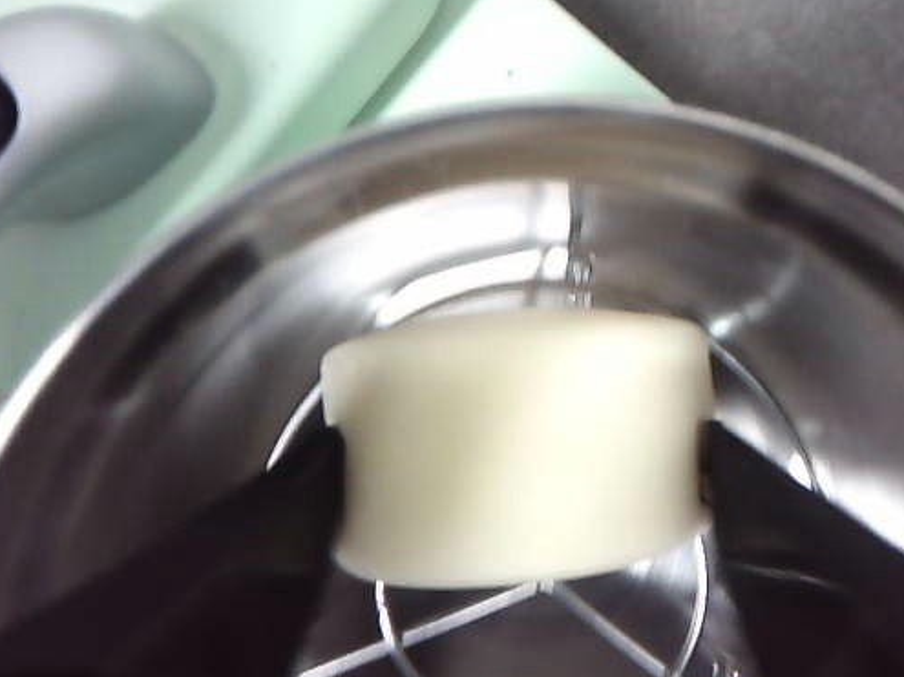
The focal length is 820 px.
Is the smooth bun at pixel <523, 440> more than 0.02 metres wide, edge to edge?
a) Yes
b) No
a

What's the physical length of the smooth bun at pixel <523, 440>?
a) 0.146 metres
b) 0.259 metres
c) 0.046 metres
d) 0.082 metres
c

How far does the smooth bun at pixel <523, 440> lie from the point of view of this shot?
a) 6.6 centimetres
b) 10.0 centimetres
b

